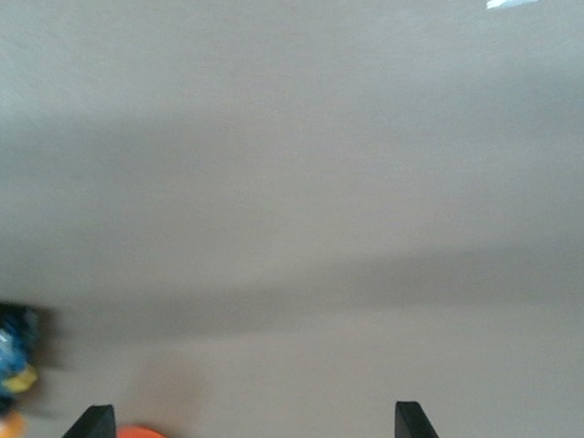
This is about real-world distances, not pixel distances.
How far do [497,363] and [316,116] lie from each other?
0.18 metres

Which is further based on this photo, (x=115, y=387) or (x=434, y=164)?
(x=115, y=387)

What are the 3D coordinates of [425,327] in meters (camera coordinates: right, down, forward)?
(0.077, 0.063, 0.274)

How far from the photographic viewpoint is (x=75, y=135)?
236 millimetres

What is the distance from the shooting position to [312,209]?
251 mm

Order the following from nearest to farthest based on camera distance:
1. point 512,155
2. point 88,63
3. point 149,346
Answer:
point 88,63 < point 512,155 < point 149,346

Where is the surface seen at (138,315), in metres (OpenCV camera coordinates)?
(-0.087, 0.054, 0.265)

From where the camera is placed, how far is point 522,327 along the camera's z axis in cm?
27.6

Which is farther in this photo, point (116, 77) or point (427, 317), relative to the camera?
point (427, 317)

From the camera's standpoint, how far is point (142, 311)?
26.5cm

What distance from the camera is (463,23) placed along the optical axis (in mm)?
227

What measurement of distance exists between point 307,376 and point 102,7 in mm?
223

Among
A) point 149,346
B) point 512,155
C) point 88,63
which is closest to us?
point 88,63

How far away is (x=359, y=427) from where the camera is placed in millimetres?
293

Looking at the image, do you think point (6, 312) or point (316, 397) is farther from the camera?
point (316, 397)

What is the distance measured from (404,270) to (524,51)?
4.91 inches

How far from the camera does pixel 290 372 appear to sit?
0.28m

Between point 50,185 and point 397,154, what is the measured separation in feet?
0.59

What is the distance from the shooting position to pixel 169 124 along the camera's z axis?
0.24 metres

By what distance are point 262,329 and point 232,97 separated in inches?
5.09

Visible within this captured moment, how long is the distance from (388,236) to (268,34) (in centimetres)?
11.9

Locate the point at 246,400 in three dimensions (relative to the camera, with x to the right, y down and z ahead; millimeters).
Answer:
(-28, 111, 284)

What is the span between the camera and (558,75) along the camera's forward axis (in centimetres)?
23.6
